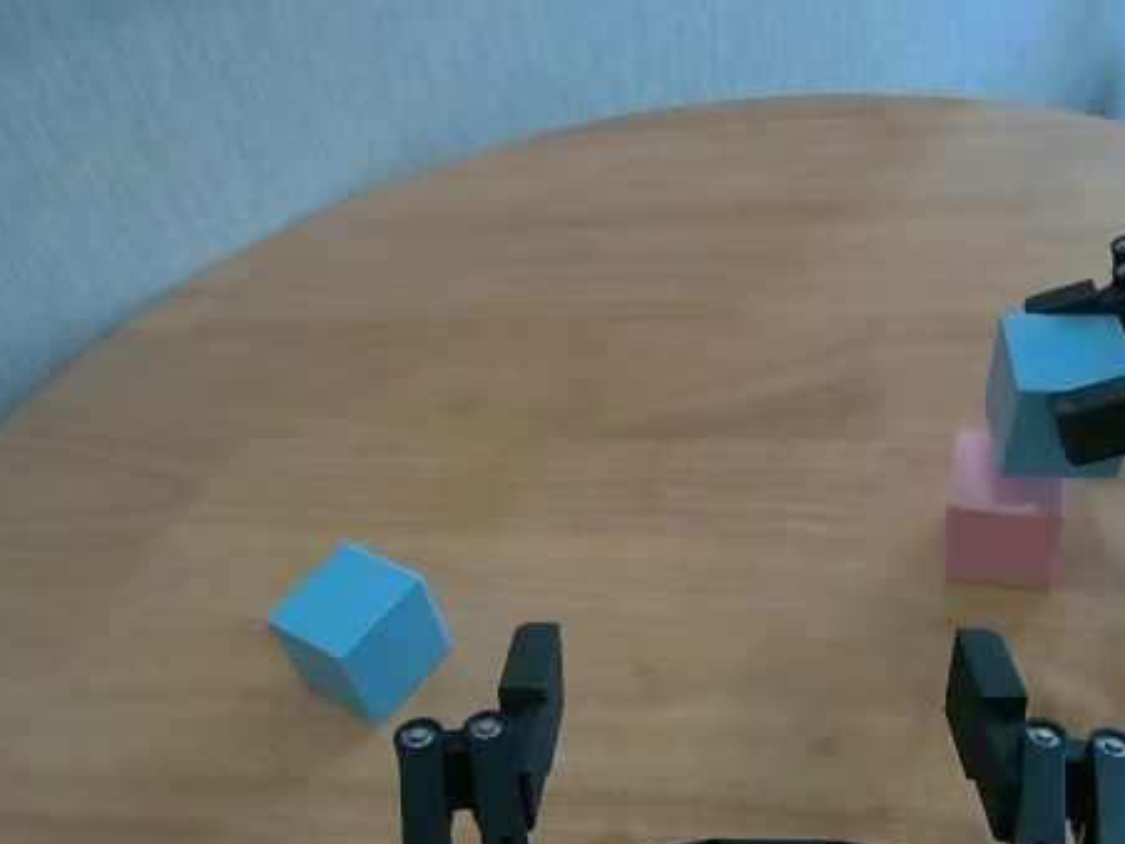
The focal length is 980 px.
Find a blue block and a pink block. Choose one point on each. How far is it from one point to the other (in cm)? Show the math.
Blue block: pixel (362, 633), depth: about 24.7 cm
Pink block: pixel (1001, 521), depth: about 25.7 cm
Offset in the image plane: about 16.7 cm
Depth offset = 25.7 - 24.7 = 1.0 cm
Distance = sqrt(offset in the image plane^2 + depth offset^2) = sqrt(16.7^2 + 1.0^2) = 16.7 cm
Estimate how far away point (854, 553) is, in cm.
28.9
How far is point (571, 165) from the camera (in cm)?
53.0
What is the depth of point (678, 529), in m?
0.30
